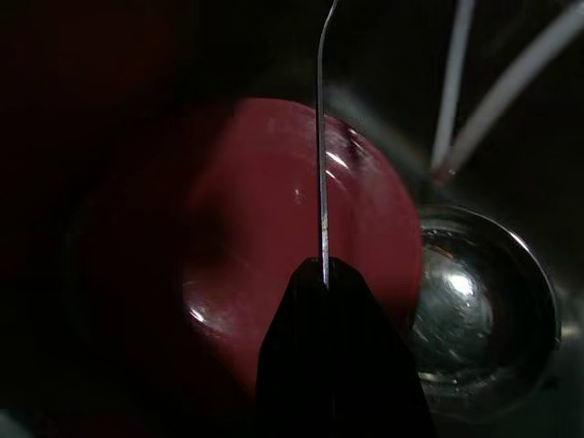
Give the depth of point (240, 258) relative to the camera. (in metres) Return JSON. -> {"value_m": 0.223}
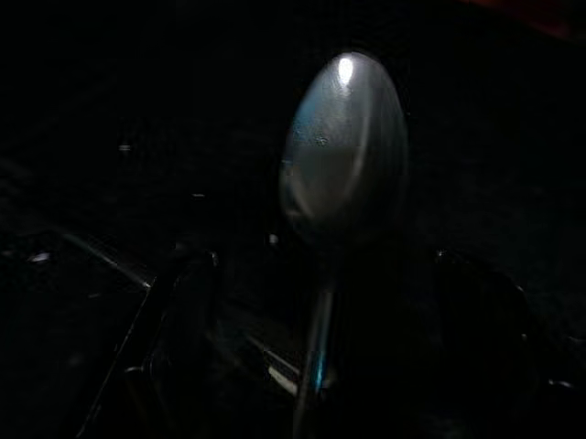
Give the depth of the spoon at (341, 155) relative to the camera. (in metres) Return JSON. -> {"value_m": 0.106}
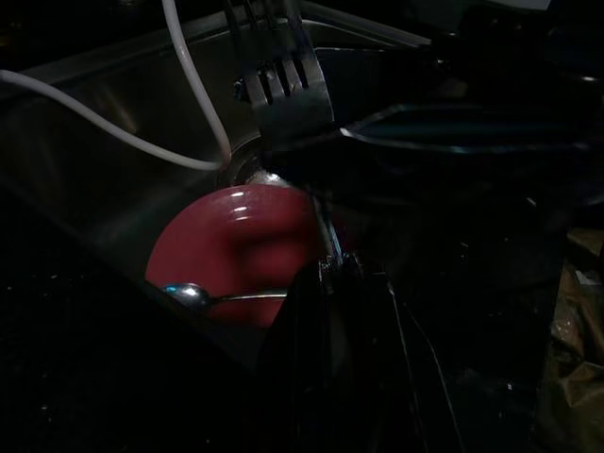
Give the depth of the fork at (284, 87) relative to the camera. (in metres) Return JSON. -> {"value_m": 0.107}
